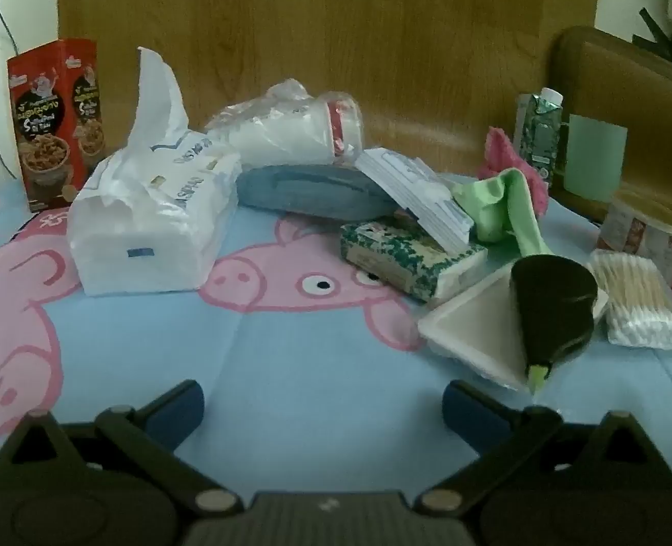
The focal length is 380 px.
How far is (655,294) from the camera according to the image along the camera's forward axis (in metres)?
0.170

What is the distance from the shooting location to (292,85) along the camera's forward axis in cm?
39.0

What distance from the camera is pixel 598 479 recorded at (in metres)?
0.052

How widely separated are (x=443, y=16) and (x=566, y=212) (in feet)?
0.847

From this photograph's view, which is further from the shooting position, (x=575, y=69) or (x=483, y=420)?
(x=575, y=69)

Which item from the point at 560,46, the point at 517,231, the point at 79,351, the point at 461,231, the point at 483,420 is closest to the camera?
the point at 483,420

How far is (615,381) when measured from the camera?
0.478 feet

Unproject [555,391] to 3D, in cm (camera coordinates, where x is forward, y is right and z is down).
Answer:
(14.3, 9.8, 5.1)

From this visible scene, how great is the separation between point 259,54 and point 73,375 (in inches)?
15.83

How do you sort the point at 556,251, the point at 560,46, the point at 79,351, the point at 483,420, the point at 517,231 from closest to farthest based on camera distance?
the point at 483,420 < the point at 79,351 < the point at 517,231 < the point at 556,251 < the point at 560,46

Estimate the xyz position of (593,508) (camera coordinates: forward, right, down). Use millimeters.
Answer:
(45, 45, 40)

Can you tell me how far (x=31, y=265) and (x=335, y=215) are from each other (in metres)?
0.228

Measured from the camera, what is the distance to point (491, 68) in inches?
15.12

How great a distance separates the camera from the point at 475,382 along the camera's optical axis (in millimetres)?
150

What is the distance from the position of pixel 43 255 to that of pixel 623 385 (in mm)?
383

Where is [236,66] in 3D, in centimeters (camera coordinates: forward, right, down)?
(40.5, -12.0, -25.3)

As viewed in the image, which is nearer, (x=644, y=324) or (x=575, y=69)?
(x=644, y=324)

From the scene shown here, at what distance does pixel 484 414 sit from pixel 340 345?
7.9cm

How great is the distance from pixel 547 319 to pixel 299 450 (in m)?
0.111

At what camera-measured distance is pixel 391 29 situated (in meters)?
0.370

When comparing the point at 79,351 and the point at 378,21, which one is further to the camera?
the point at 378,21

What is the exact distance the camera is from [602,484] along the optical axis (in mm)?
50

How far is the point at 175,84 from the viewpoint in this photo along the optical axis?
246 mm
